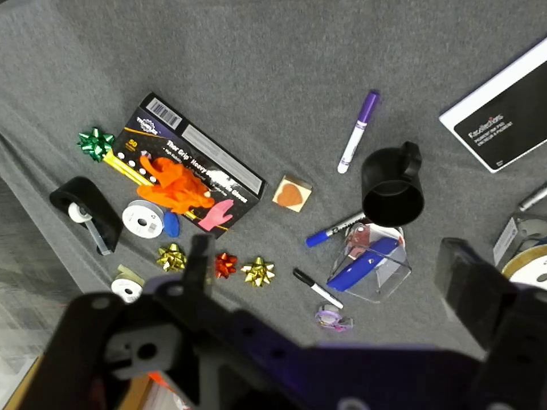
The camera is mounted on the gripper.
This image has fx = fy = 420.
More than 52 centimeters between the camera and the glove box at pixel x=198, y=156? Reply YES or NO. YES
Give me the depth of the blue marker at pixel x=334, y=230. Roughly 77.5 centimeters from the viewpoint.
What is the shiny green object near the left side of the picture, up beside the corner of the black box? a gift bow
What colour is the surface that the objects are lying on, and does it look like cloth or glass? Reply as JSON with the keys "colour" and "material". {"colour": "grey", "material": "cloth"}
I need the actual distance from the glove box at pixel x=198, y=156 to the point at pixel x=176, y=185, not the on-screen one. 6.0 centimeters or so.
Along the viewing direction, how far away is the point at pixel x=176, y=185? 65.4 centimeters.
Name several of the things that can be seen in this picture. gift bows, markers, mug, black box, clear container, ribbon spools, tape dispenser
